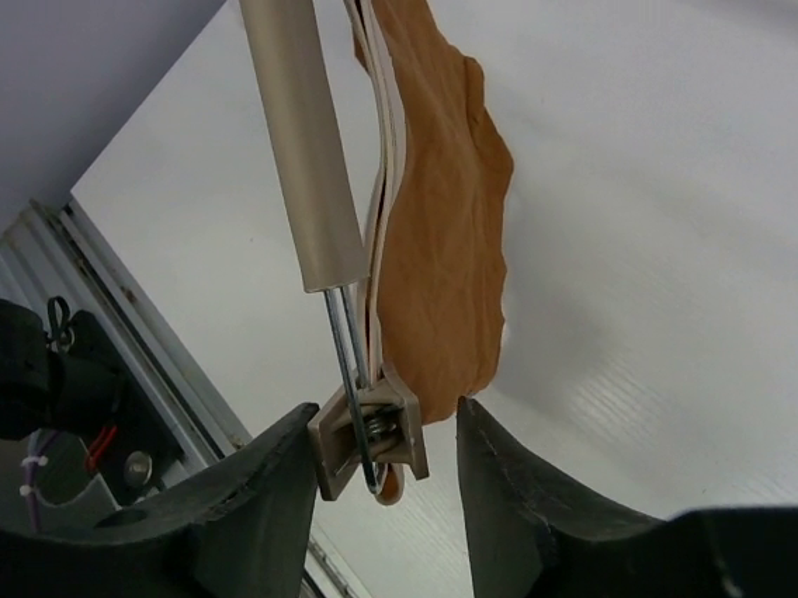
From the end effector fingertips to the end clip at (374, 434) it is 0.01 meters.
